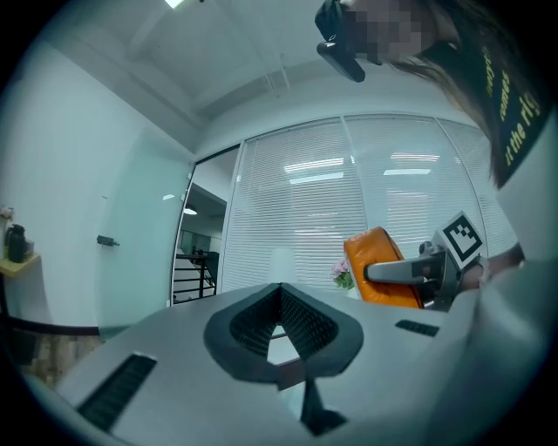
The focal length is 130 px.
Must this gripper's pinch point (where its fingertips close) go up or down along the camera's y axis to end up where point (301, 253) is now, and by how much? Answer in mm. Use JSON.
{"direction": "down", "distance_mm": 168}

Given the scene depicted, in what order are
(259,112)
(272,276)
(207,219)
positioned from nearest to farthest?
(272,276) < (259,112) < (207,219)

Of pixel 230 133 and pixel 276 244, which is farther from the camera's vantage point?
pixel 230 133

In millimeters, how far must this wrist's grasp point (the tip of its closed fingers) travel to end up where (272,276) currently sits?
551

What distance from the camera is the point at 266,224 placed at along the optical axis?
1032mm

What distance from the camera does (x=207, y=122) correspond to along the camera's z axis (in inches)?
79.25

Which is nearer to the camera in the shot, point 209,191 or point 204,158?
point 204,158

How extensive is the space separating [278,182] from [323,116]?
2.827 ft

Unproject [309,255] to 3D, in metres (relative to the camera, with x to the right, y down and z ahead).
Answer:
(0.202, 0.229, 0.850)

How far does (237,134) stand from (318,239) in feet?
5.339

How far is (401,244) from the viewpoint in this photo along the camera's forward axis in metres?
0.653

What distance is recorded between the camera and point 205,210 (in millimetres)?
2753

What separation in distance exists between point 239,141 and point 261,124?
34.6 centimetres

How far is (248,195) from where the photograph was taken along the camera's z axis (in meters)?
1.175

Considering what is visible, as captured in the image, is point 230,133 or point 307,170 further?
point 230,133

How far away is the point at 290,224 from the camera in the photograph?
0.965 m

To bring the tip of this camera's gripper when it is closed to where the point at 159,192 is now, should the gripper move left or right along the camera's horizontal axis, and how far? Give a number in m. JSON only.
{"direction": "left", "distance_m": 1.508}

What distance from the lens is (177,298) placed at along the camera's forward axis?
1.618 meters

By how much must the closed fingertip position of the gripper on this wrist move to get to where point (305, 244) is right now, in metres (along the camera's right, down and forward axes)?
(0.169, 0.103, 0.773)

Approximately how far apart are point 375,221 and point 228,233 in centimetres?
114.2

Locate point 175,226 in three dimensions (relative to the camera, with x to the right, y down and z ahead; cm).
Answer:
(-139.8, 7.3, 149.9)

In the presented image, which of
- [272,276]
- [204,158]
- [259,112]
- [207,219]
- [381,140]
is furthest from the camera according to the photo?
[207,219]

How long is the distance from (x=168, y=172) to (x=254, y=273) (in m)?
1.703

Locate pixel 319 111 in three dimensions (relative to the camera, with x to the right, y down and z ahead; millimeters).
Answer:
(429, -1185, 1143)

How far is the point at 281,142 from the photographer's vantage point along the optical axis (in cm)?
125.1

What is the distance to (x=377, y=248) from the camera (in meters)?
0.189

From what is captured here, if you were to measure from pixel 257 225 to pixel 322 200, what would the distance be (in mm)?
537
